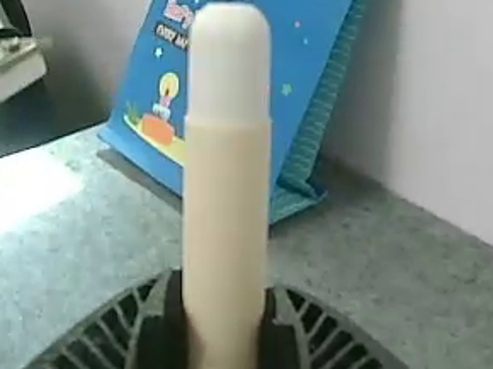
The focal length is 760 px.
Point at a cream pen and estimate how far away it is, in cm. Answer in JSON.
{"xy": [225, 252], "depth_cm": 11.9}
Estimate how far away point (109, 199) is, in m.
0.555
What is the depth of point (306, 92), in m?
0.515
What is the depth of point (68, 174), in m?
0.582
